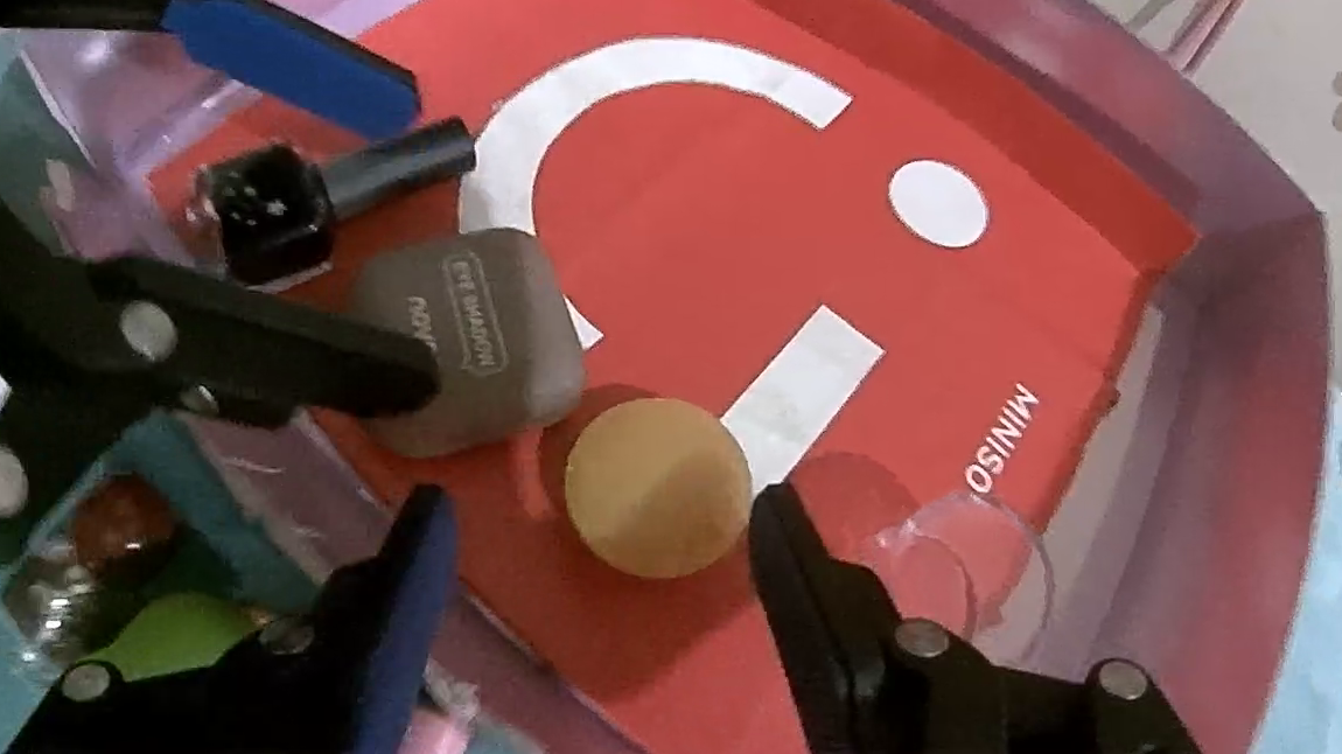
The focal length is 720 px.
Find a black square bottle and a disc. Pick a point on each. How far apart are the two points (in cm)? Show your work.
Black square bottle: at (266, 209), depth ≈ 15.9 cm
Disc: at (658, 484), depth ≈ 14.0 cm
Offset across the image ≈ 11.0 cm
Depth offset = 15.9 − 14.0 = 1.9 cm
Straight-line distance = √(offset across the image² + depth offset²) = √(11.0² + 1.9²) = 11.2 cm
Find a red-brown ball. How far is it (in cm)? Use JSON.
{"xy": [121, 519], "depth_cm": 12.6}
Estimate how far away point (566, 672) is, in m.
0.14
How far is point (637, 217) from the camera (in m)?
0.19
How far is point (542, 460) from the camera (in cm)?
15.8
